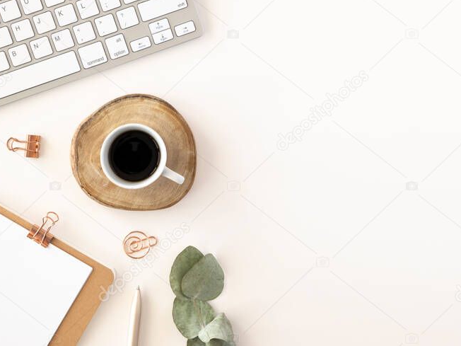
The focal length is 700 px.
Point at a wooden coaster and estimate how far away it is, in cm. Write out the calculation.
Location: (129, 115)
Edge pixels: (71, 155), (195, 151)
Size in the image = √((195 - 71)² + (155 - 151)²) = 124 px
Physical size ≈ 10.5 cm
Depth = focal length · physical size / size in the image = 700 · 10.5 / 124 = 59.3 cm
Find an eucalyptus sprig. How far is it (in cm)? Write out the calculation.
Location: (196, 297)
Edge pixels: (188, 247), (209, 345)
Size in the image = √((209 - 188)² + (345 - 247)²) = 100 px
Physical size ≈ 8.6 cm
Depth = focal length · physical size / size in the image = 700 · 8.6 / 100 = 60.2 cm
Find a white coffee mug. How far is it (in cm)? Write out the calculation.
Location: (155, 173)
Edge pixels: (103, 143), (184, 180)
Size in the image = √((184 - 103)² + (180 - 143)²) = 89 px
Physical size ≈ 6.9 cm
Depth = focal length · physical size / size in the image = 700 · 6.9 / 89 = 54.3 cm
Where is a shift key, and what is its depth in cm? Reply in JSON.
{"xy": [162, 6], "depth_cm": 59.3}
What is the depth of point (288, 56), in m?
0.617
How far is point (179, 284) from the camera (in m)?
0.602
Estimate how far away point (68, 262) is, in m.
0.603
